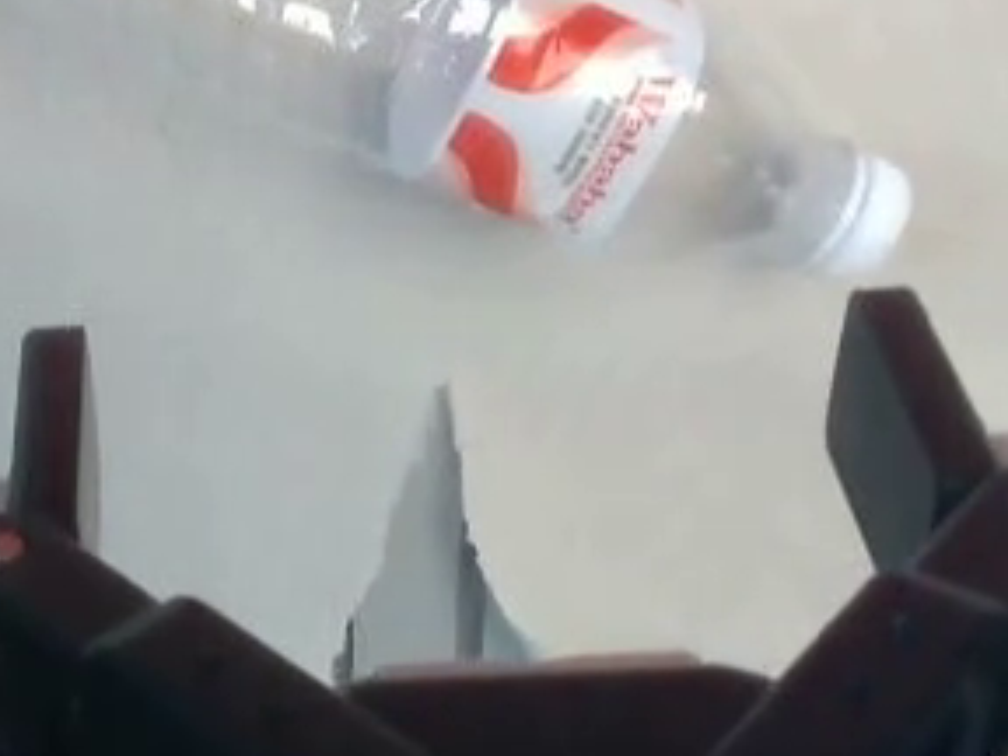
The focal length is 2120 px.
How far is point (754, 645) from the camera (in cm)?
64.7
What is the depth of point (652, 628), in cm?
64.2
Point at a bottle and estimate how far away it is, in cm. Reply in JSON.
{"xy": [425, 33], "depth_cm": 48.7}
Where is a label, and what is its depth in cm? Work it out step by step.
Location: (589, 85)
Endpoints: (496, 60), (677, 124)
Apparent span = √((677 − 496)² + (124 − 60)²) = 192 px
Actual span ≈ 4.5 cm
Depth = focal length × actual span / apparent span = 2120 × 4.5 / 192 = 49.7 cm
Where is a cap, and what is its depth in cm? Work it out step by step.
Location: (876, 211)
Endpoints: (845, 274), (893, 165)
Apparent span = √((893 − 845)² + (274 − 165)²) = 119 px
Actual span ≈ 2.8 cm
Depth = focal length × actual span / apparent span = 2120 × 2.8 / 119 = 49.9 cm
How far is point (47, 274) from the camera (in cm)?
57.6
